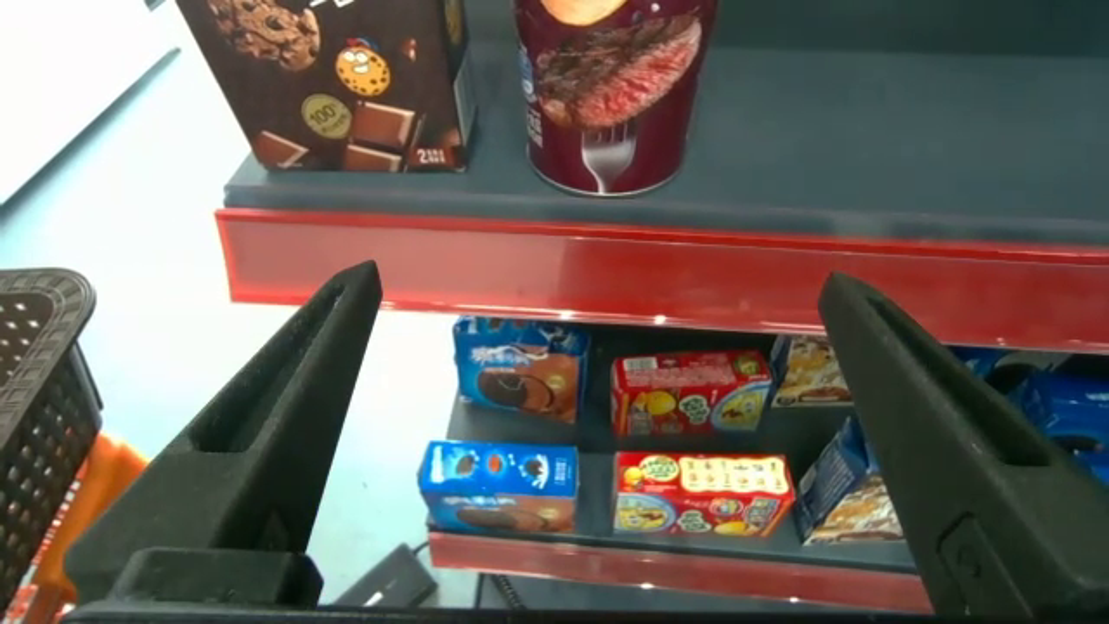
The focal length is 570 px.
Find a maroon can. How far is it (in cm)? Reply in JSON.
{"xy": [610, 51], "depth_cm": 17.9}
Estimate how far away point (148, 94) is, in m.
1.979
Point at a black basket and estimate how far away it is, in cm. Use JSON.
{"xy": [47, 390], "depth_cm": 25.9}
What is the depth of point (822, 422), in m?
0.605
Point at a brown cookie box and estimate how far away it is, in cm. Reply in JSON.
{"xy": [333, 118], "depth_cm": 21.4}
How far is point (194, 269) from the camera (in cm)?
151.4
